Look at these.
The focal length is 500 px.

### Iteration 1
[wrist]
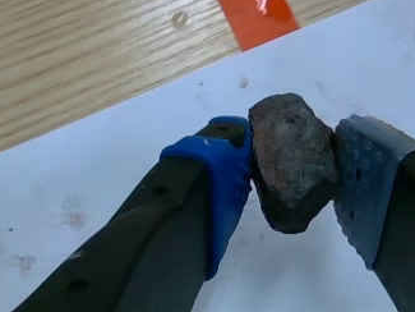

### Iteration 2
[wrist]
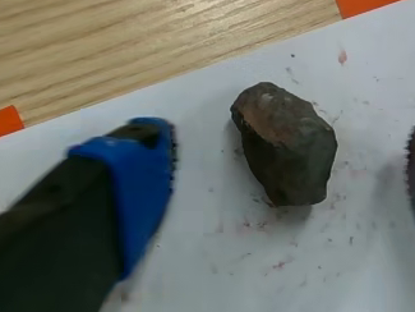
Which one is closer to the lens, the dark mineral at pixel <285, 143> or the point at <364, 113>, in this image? dark mineral at pixel <285, 143>
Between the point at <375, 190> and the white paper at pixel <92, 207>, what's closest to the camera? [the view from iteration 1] point at <375, 190>
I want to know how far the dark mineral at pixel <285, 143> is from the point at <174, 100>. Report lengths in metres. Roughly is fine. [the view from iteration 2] 0.03
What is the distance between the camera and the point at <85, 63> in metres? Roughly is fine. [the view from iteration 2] 0.12
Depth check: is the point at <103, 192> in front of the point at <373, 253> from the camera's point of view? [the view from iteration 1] no
